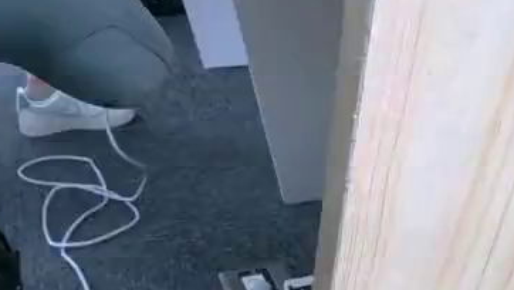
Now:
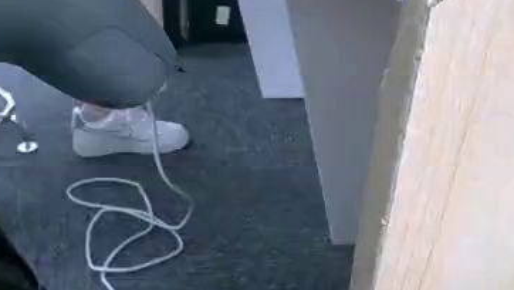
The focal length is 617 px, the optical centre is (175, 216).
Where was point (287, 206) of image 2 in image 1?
[238, 171]
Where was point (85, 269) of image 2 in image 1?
[45, 246]
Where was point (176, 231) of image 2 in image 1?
[131, 202]
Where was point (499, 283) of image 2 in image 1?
[452, 167]
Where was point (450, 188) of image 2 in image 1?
[409, 81]
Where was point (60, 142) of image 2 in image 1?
[6, 124]
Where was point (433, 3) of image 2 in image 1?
out of view
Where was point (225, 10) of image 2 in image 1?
out of view
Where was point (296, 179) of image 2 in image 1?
[244, 145]
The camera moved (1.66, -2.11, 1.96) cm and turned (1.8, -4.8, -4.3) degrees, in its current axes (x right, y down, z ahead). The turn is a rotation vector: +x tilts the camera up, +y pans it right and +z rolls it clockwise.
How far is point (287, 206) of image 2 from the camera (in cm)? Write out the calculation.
Same point in image 1: (238, 171)
Lens distortion: small
Corrected for the turn = (238, 171) rotated by (-1.8, 4.8, 4.3) degrees = (293, 197)
Disparity in y = 197 − 206 = -9 px, too small to triangulate
Depth by eye ≈ 137.4 cm
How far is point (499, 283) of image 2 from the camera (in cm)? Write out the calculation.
Same point in image 1: (452, 167)
Lens distortion: small
Corrected for the turn = (452, 167) rotated by (-1.8, 4.8, 4.3) degrees = (519, 209)
Disparity in y = 209 − 283 = -74 px
Pixels from centre = 209 − 216 = -7 px
Depth = (focal length × move down − pixels from centre × move ahead) ÷ disparity = (617 × (-2.11) − (-7) × 1.96) ÷ (-74) = (-1301.87 − (-13.72)) ÷ (-74) = -1288.15 ÷ (-74) = 17.4 cm
